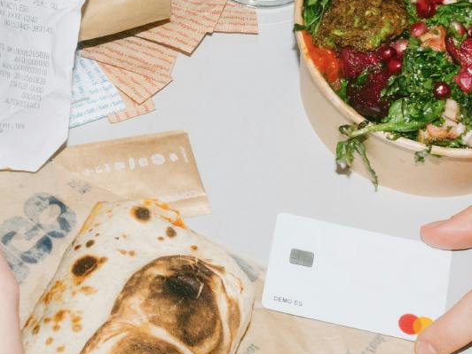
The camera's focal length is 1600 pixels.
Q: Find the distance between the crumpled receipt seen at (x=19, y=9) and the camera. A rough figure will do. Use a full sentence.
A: The crumpled receipt seen at (x=19, y=9) lies at roughly 77 cm from the camera.
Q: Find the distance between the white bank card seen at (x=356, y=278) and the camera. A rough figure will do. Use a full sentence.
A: The white bank card seen at (x=356, y=278) lies at roughly 75 cm from the camera.
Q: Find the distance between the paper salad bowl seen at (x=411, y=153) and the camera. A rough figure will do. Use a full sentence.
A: The paper salad bowl seen at (x=411, y=153) lies at roughly 73 cm from the camera.
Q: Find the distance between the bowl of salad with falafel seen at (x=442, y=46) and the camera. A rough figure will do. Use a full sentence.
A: The bowl of salad with falafel seen at (x=442, y=46) lies at roughly 74 cm from the camera.
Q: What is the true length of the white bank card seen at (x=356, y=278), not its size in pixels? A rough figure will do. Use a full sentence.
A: End to end, the white bank card seen at (x=356, y=278) spans about 8 cm.
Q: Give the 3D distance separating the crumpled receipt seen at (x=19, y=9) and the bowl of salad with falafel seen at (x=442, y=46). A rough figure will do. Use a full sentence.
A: Going straight from the crumpled receipt seen at (x=19, y=9) to the bowl of salad with falafel seen at (x=442, y=46) covers 20 cm.
